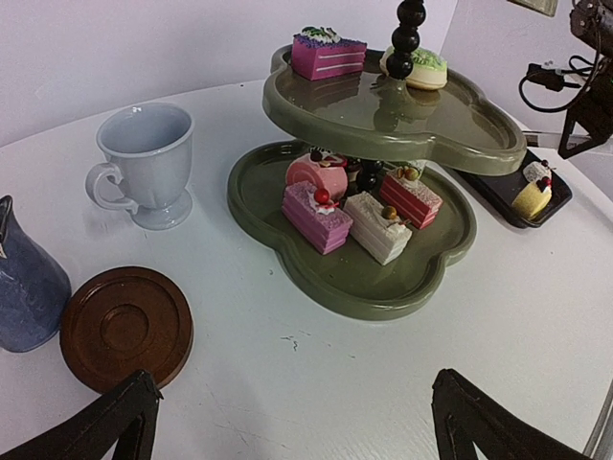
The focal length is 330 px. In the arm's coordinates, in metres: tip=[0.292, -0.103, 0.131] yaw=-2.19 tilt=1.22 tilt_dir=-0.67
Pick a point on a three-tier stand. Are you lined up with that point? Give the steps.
Three-tier stand: at (364, 292)
Where the gripper would land, going straight down: (270, 438)
Error right in the image ≈ 0.074 m
Error up in the image ≈ 0.122 m
Image right, in the arm's axes = (cos(yaw), sin(yaw)) = (cos(-2.19), sin(-2.19)) = (-0.580, -0.814)
Image up, in the arm's axes = (-sin(yaw), cos(yaw)) = (0.814, -0.580)
Move = error right × image right + error up × image up = 0.074 × (-0.580, -0.814) + 0.122 × (0.814, -0.580) = (0.056, -0.131) m
Goal = tip + move = (0.292, -0.103) + (0.056, -0.131) = (0.348, -0.234) m
Length of the move = √(0.056² + (-0.131)²) = 0.142 m
Lined up (within 0.02 m)? 0.142 ≥ 0.02, so no
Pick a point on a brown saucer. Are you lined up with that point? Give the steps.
Brown saucer: at (125, 327)
Where the gripper would land, going straight down: (270, 438)
Error right in the image ≈ -0.116 m
Error up in the image ≈ 0.068 m
Image right, in the arm's axes = (cos(yaw), sin(yaw)) = (cos(-2.19), sin(-2.19)) = (-0.580, -0.814)
Image up, in the arm's axes = (-sin(yaw), cos(yaw)) = (0.814, -0.580)
Move = error right × image right + error up × image up = -0.116 × (-0.580, -0.814) + 0.068 × (0.814, -0.580) = (0.123, 0.055) m
Goal = tip + move = (0.292, -0.103) + (0.123, 0.055) = (0.415, -0.048) m
Length of the move = √(0.123² + 0.055²) = 0.135 m
Lined up (within 0.02 m)? 0.135 ≥ 0.02, so no
